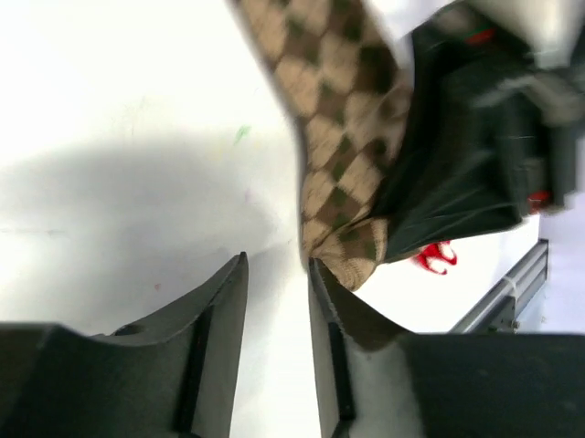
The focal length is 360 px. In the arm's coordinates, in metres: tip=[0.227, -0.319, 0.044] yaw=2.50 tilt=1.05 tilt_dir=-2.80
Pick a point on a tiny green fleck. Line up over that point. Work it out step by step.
Tiny green fleck: pixel (239, 134)
Going straight down, the gripper lands at: (231, 254)
Gap right in the picture: about 0.003 m
Gap up in the picture: about 0.057 m
Picture right, in the arm's axes = (cos(yaw), sin(yaw)) = (cos(2.50), sin(2.50)) = (-0.801, 0.598)
Picture up, in the arm's axes = (-sin(yaw), cos(yaw)) = (-0.598, -0.801)
Move = gap right * picture right + gap up * picture up = 0.003 * (-0.801, 0.598) + 0.057 * (-0.598, -0.801) = (-0.036, -0.044) m
New position = tip + move = (0.227, -0.319) + (-0.036, -0.044) = (0.191, -0.363) m
Distance to move = sqrt((-0.036)^2 + (-0.044)^2) = 0.057 m
Already lined up (within 0.02 m)? 0.057 >= 0.02, so no
